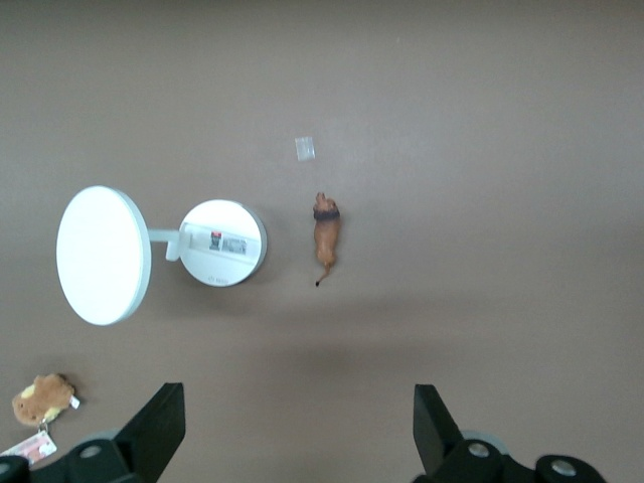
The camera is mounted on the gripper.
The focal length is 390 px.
Straight-line distance, the spot at pixel x=225, y=411 to the tag located at x=32, y=448? -> 12.2 inches
Range to the spot at pixel x=414, y=40? -> 20.7 inches
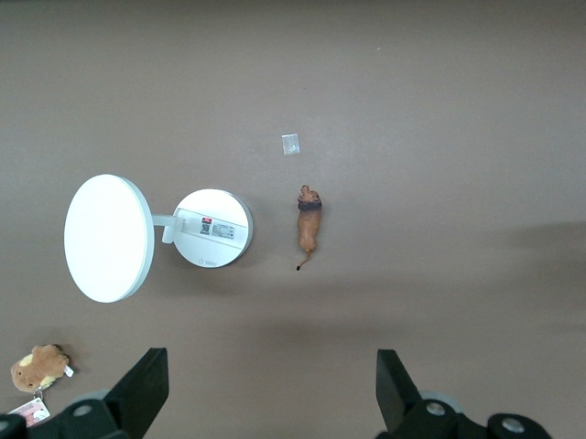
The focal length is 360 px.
Straight-line distance, the spot at pixel x=53, y=193 to the brown plush located at x=39, y=367? -> 10.9 inches
Range to the lion located at x=309, y=228? -> 19.5 inches
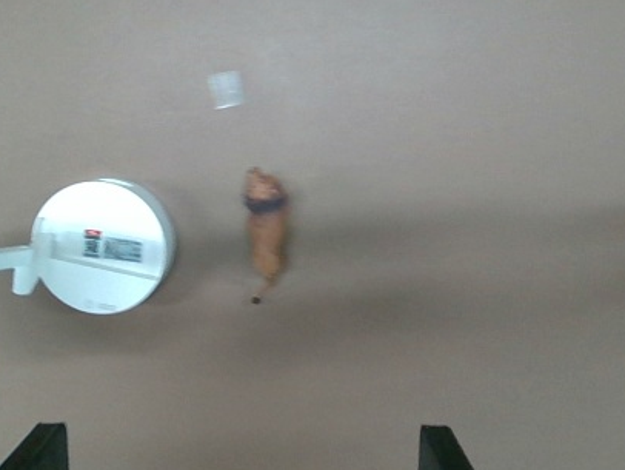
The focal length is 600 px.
Straight-line distance, the small pale square located at x=228, y=90 to the spot at pixel x=567, y=258? -> 13.3 inches
Range to the small pale square located at x=228, y=90? -> 20.3 inches
